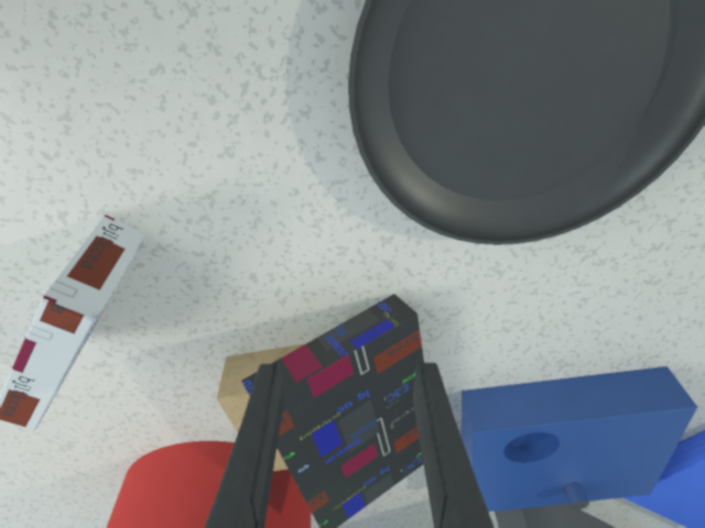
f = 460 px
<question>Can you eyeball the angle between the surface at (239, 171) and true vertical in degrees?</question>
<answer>90 deg</answer>
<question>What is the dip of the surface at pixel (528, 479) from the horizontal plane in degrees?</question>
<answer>0 deg</answer>
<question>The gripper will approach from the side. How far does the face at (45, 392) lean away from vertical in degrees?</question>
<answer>89 deg</answer>
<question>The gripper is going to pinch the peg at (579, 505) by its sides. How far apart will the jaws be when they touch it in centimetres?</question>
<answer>1.2 cm</answer>
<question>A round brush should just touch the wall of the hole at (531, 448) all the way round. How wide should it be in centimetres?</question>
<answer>3.3 cm</answer>
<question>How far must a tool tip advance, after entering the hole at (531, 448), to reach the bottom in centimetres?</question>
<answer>1.1 cm</answer>
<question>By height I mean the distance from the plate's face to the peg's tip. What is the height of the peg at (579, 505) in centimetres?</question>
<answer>1.2 cm</answer>
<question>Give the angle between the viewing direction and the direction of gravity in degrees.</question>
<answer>37 deg</answer>
